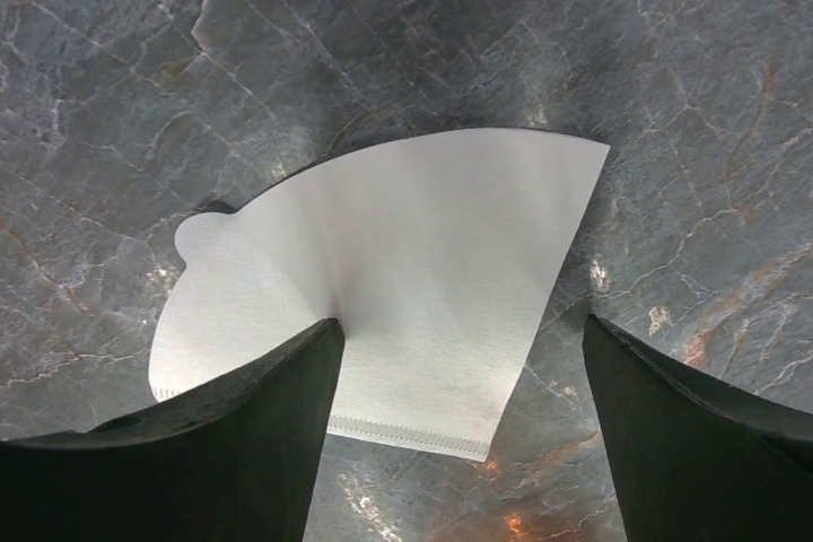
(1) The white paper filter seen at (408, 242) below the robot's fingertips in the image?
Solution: No.
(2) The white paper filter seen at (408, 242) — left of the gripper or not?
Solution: Yes.
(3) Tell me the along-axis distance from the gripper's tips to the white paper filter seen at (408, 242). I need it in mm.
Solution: 13
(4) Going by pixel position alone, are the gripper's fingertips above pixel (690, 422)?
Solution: Yes.
